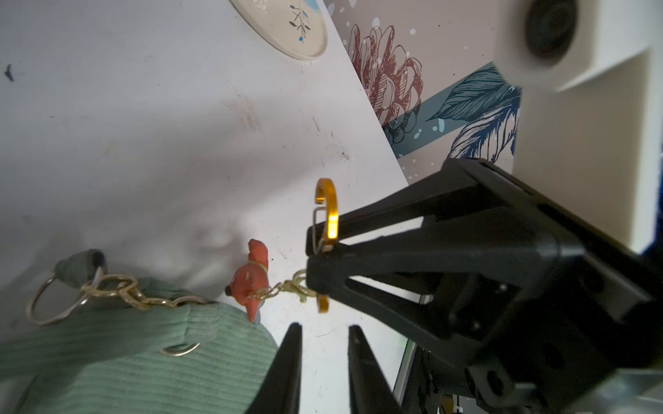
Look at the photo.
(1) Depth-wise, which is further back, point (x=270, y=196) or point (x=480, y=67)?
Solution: Point (x=480, y=67)
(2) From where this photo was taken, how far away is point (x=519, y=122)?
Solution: 10.0 cm
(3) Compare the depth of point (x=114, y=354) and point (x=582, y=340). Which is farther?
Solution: Point (x=114, y=354)
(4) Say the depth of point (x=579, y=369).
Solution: 7.1 cm
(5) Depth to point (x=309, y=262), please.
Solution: 9.1 cm
